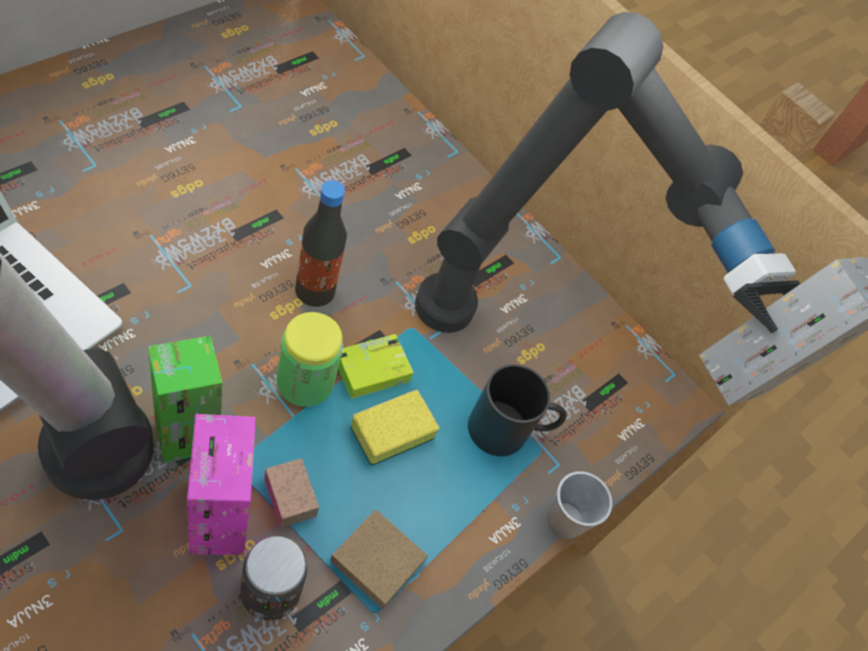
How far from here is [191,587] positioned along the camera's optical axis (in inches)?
43.69

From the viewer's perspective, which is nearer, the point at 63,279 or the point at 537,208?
the point at 63,279

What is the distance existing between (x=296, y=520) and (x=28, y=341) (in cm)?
44.1

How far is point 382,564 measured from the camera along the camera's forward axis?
114.7 cm

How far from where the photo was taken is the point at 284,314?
52.78 inches

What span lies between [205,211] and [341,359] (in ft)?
1.103

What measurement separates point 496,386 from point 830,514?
1342 mm

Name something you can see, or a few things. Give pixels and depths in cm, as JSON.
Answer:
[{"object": "bottle", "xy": [322, 248], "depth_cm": 124.3}, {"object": "box", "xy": [798, 335], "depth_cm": 101.9}]

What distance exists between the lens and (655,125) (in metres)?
0.997

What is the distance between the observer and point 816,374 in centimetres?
245.8

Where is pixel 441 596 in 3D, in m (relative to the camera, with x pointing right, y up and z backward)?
(0.009, -0.343, -1.167)

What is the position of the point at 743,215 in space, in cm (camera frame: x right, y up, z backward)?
(36.7, 13.0, -109.2)

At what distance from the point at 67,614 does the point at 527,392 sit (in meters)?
0.641

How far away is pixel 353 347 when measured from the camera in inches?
51.16

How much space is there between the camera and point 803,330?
101.4cm

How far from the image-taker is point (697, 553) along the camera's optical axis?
2104 mm

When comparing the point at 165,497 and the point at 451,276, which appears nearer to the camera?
the point at 165,497

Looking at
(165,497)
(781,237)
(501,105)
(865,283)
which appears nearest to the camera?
(865,283)
